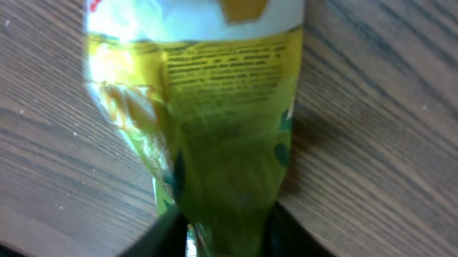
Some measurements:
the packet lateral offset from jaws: 1.0 cm left.
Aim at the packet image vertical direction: Up.
